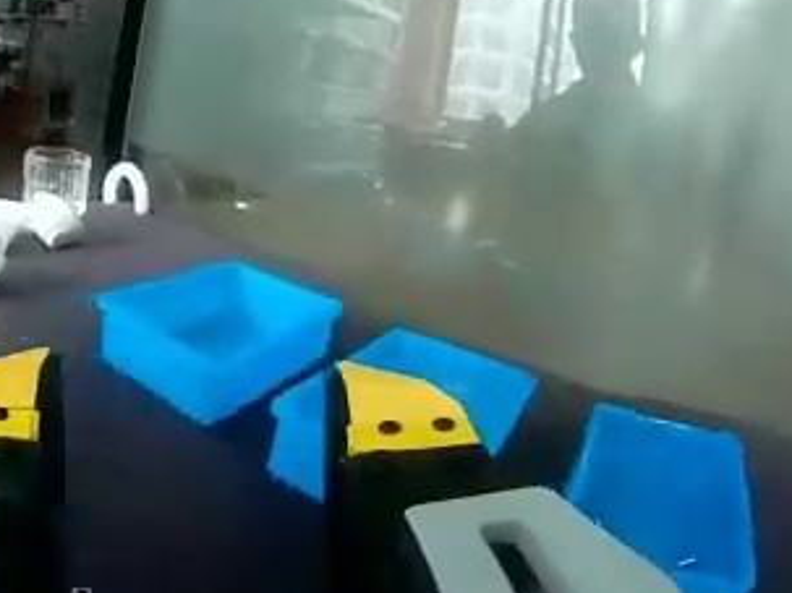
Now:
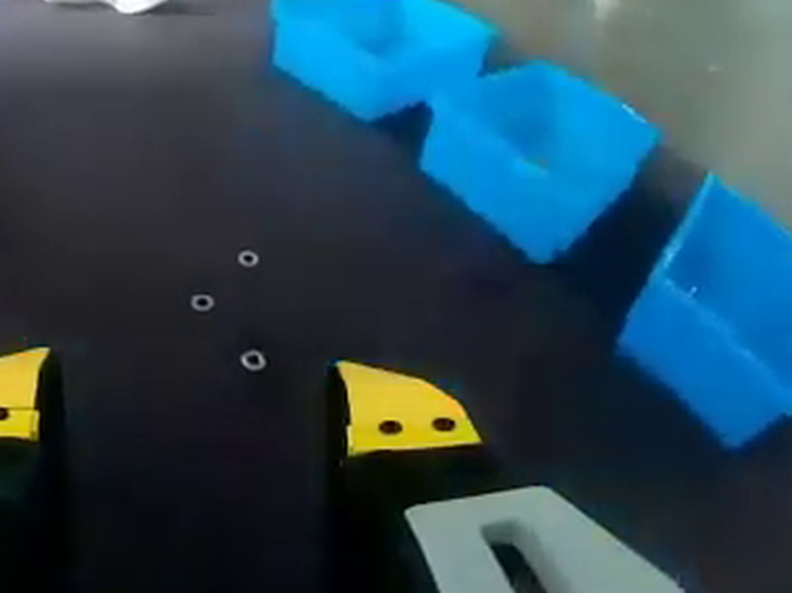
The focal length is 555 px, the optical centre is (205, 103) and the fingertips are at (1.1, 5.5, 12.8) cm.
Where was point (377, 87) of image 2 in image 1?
[217, 384]
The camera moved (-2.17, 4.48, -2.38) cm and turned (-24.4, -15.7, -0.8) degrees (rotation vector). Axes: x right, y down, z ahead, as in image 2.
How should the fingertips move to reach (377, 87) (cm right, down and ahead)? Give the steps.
In image 1: (217, 384)
Lens distortion: too large to triangulate
Estimated depth ≈ 36.6 cm
Right of the camera ≈ 11.8 cm
Down from the camera ≈ -1.1 cm
Offset = (right, down, depth) − fingertips = (11.8, -1.1, 36.6) − (1.1, 5.5, 12.8) = (10.7, -6.6, 23.8) cm
Would closing now pinch that exact spot? no
